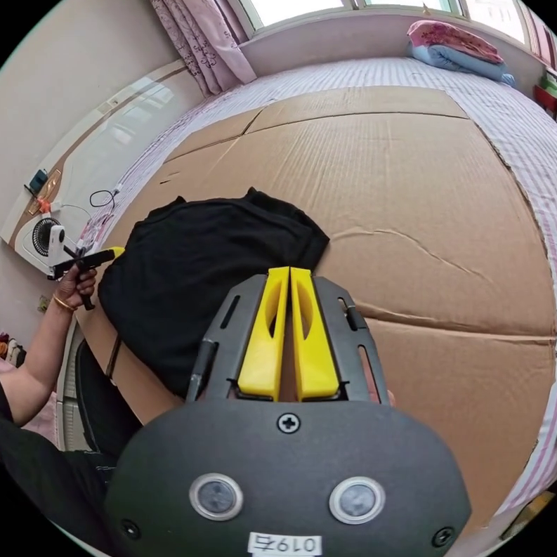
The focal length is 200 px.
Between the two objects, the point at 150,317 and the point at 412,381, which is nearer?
the point at 412,381

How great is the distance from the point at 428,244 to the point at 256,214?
0.32 metres

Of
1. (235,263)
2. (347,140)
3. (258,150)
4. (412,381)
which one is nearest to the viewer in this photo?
(412,381)

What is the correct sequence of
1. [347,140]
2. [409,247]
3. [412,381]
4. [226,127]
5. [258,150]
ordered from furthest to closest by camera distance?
[226,127] > [258,150] > [347,140] > [409,247] > [412,381]

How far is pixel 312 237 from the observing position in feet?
1.04

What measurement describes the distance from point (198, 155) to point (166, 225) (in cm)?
50.3

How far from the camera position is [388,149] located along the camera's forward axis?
0.36 metres

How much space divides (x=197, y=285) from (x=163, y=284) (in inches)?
4.52

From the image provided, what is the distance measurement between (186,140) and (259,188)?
111.9cm

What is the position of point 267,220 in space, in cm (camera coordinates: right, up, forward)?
(-2.0, 11.2, 36.7)

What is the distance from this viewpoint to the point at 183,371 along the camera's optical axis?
0.26 meters

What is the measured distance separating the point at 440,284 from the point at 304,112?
79.1cm

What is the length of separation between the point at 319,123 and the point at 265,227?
0.48 meters

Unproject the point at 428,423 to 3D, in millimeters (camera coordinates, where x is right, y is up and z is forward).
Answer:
(172, -172, 152)

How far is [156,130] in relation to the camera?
150.6cm

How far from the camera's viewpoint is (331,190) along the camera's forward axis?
360mm

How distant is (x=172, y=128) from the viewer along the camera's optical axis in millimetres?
1560

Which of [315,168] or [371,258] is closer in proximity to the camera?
[371,258]

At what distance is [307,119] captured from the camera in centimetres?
57.2

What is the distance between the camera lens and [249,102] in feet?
3.50

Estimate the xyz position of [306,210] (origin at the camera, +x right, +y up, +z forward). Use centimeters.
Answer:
(5.4, 13.0, 36.1)

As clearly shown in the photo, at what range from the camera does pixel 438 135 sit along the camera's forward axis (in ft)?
1.06
